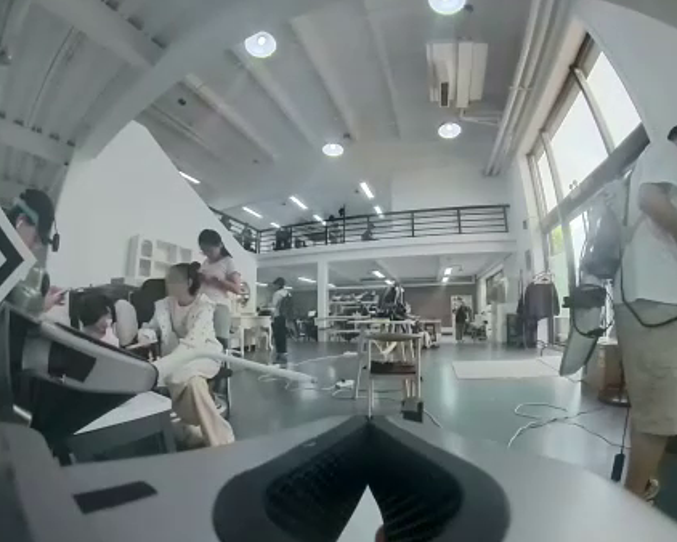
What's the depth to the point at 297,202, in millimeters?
Around 8283 millimeters
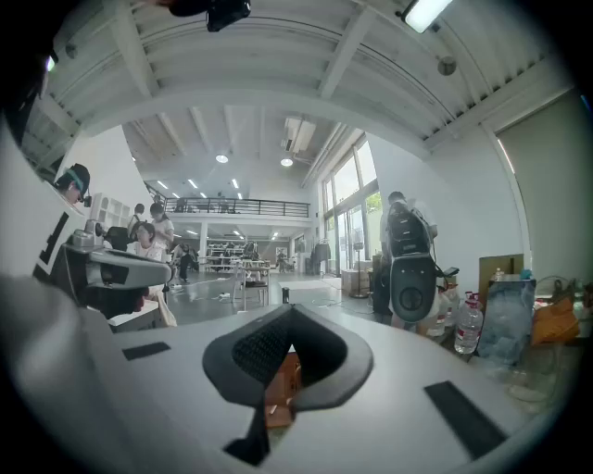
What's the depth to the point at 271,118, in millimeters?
Around 4173 millimeters
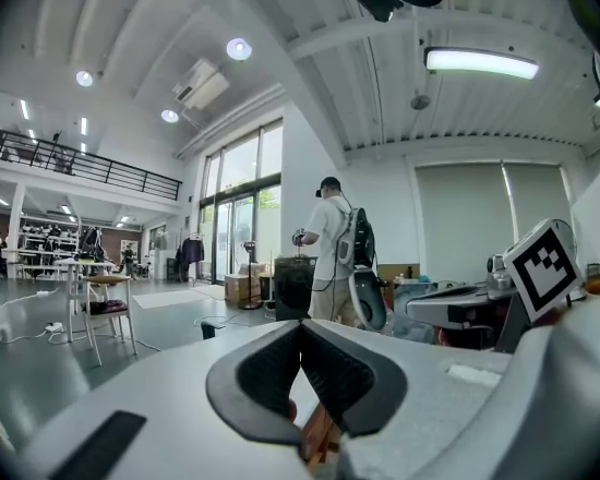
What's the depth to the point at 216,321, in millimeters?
Around 1917 millimeters
